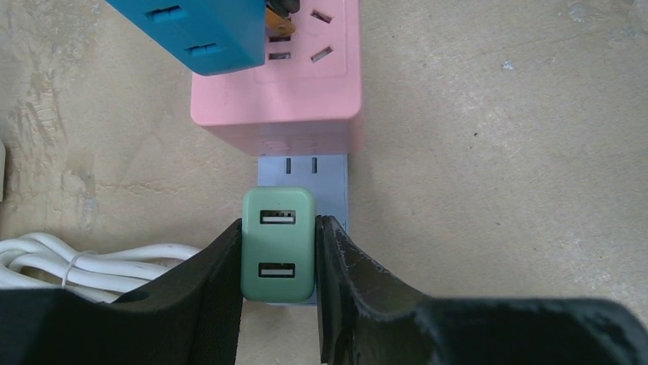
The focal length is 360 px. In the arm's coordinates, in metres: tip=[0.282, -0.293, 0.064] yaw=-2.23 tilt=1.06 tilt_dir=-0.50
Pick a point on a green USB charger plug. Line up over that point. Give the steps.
Green USB charger plug: pixel (279, 207)
Going straight down, the gripper lands at: (287, 224)
Offset right in the image ≈ 0.005 m (as if seen from straight overhead; perspective puts the point's pixel left of the landing spot)
Offset up in the image ≈ 0.005 m
Image right, in the arm's axes = (cos(yaw), sin(yaw)) = (cos(-2.23), sin(-2.23)) = (-0.612, -0.790)
Image up, in the arm's axes = (-sin(yaw), cos(yaw)) = (0.790, -0.612)
Move = offset right × image right + offset up × image up = 0.005 × (-0.612, -0.790) + 0.005 × (0.790, -0.612) = (0.001, -0.007) m
New position = tip + move = (0.282, -0.293) + (0.001, -0.007) = (0.283, -0.300) m
Length of the move = √(0.001² + (-0.007)²) = 0.007 m
Lined up before moving (within 0.02 m)? 0.007 < 0.02, so yes
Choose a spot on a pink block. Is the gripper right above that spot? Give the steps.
Pink block: pixel (282, 108)
Going straight down, the gripper lands at: (287, 224)
Offset right in the image ≈ 0.008 m
Offset up in the image ≈ 0.037 m
Image right, in the arm's axes = (cos(yaw), sin(yaw)) = (cos(-2.23), sin(-2.23)) = (-0.612, -0.790)
Image up, in the arm's axes = (-sin(yaw), cos(yaw)) = (0.790, -0.612)
Move = offset right × image right + offset up × image up = 0.008 × (-0.612, -0.790) + 0.037 × (0.790, -0.612) = (0.024, -0.029) m
New position = tip + move = (0.282, -0.293) + (0.024, -0.029) = (0.306, -0.322) m
Length of the move = √(0.024² + (-0.029)²) = 0.038 m
Lined up (within 0.02 m)? 0.038 ≥ 0.02, so no
